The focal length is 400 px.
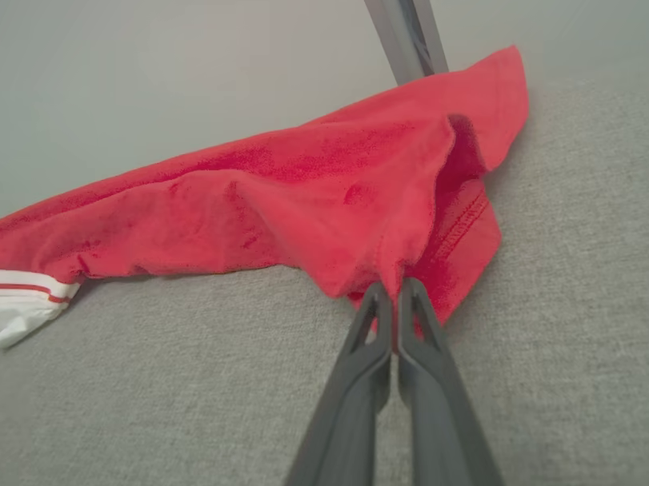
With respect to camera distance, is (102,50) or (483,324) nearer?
(483,324)

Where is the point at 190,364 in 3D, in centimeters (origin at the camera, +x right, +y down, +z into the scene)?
(-6.1, 5.6, 19.2)

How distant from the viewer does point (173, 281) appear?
0.258 meters

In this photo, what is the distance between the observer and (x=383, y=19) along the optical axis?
47.5cm

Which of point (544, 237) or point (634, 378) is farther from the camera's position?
point (544, 237)

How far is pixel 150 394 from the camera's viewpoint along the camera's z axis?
0.192 m

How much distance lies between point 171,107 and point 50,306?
0.450 metres

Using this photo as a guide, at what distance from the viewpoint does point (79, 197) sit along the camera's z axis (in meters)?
0.263

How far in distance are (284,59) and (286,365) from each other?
1.600 ft

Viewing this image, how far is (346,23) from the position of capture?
0.490 m

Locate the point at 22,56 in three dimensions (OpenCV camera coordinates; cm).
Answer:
(-45.3, -28.2, 66.2)

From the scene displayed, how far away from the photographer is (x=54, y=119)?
2.415 ft

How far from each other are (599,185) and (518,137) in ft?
0.192

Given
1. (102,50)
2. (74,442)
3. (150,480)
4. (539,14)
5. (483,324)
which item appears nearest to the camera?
(483,324)

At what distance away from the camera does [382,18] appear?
0.475 m

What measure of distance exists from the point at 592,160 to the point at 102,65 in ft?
2.256

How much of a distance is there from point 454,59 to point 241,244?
0.415 m

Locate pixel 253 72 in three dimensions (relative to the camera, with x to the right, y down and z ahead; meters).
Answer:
(-0.095, -0.237, 0.571)

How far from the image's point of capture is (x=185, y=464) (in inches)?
5.96

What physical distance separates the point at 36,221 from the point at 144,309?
0.307 ft

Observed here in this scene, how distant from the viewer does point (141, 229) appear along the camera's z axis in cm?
25.0

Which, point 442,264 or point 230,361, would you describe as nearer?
point 442,264

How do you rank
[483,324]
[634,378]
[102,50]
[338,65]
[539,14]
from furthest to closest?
[102,50]
[338,65]
[539,14]
[483,324]
[634,378]
